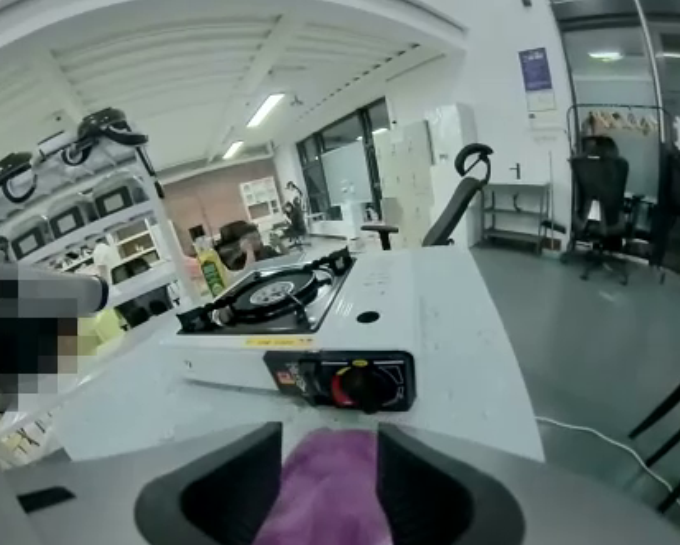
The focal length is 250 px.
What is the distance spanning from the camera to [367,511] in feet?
0.362

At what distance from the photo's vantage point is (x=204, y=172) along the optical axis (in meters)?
5.097

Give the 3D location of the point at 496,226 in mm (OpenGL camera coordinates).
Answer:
(1893, 594, -2783)

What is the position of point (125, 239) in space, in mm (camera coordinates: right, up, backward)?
(-4999, 923, -4740)

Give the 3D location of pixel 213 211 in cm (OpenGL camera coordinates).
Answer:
(-288.4, 145.8, -530.8)

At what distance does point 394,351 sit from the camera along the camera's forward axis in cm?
18.4

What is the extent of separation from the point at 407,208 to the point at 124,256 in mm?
6253

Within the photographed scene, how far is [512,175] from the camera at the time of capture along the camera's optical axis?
2443 mm

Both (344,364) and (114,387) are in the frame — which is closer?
(344,364)

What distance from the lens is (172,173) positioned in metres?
4.859

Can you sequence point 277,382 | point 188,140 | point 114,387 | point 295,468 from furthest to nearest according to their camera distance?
1. point 188,140
2. point 114,387
3. point 277,382
4. point 295,468

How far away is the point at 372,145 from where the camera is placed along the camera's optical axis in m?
4.422

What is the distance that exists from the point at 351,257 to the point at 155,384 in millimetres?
389

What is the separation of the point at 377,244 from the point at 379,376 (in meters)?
4.175

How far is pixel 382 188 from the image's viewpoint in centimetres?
362.6

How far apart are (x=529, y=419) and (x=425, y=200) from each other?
325.2 cm

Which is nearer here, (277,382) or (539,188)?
(277,382)

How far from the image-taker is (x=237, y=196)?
545.3 centimetres

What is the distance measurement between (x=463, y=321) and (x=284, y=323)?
0.238m

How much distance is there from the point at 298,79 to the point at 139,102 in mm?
2123

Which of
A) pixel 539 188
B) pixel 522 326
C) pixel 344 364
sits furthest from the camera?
pixel 539 188

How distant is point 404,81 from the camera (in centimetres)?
306.7

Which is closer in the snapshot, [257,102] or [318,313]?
[318,313]
